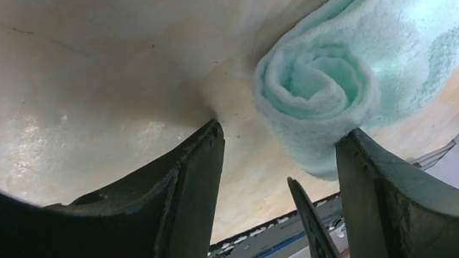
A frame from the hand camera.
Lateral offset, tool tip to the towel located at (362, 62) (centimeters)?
Approximately 3.2 centimeters to the right.
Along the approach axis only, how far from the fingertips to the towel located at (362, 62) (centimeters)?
The towel located at (362, 62): 1.4 centimeters.
